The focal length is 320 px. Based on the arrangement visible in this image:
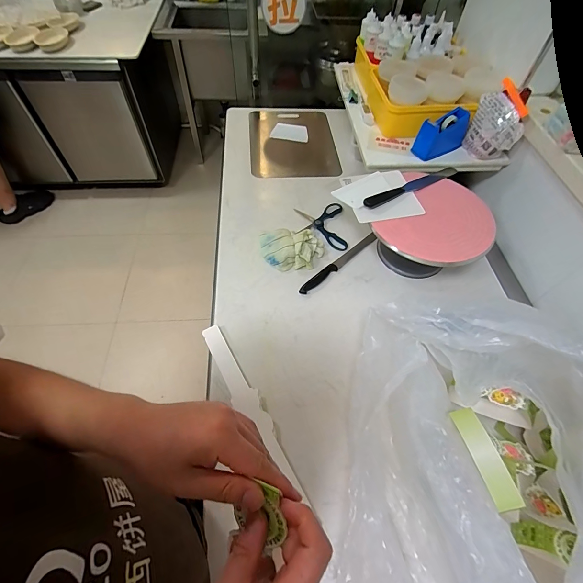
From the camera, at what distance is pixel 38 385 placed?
301 millimetres

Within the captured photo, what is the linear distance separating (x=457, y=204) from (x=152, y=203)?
2.052 meters

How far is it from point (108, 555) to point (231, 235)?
0.716 meters

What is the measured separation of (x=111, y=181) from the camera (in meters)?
2.147

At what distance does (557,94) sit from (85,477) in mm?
1206

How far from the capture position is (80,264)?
1.902 m

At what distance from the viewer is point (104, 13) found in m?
2.059

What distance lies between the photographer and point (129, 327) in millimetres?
1684

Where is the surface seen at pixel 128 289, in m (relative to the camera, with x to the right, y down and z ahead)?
(-0.938, -0.012, 1.851)

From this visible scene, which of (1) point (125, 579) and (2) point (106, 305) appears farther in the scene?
(2) point (106, 305)

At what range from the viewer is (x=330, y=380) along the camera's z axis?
0.656 m

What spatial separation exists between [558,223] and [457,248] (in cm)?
28.6

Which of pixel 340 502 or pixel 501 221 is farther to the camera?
pixel 501 221

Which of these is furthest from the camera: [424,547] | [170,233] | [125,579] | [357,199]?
[170,233]

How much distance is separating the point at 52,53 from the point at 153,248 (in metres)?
1.022

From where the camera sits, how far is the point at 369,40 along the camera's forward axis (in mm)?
988

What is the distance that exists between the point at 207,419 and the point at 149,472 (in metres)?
0.055

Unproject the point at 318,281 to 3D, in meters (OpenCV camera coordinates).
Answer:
(0.067, -0.024, 0.799)

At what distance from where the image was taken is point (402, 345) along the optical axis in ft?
1.986

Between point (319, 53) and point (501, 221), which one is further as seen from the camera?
point (319, 53)

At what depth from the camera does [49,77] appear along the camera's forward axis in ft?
5.159

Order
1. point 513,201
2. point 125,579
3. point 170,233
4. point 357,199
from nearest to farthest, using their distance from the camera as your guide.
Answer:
point 125,579
point 357,199
point 513,201
point 170,233

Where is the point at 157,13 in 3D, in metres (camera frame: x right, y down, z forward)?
(-0.895, -1.856, 2.139)
